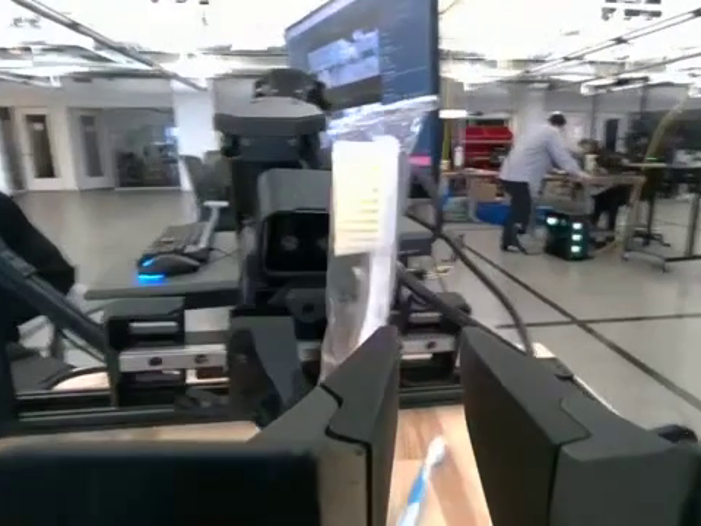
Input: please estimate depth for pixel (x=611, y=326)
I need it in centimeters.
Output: 311.2 cm
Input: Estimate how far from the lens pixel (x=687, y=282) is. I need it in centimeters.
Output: 396.4 cm
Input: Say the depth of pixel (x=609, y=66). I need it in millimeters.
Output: 5106 mm
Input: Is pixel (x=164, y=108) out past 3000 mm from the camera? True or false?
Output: true
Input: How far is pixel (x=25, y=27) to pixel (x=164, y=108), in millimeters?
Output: 1353 mm
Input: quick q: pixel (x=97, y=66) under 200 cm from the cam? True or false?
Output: false
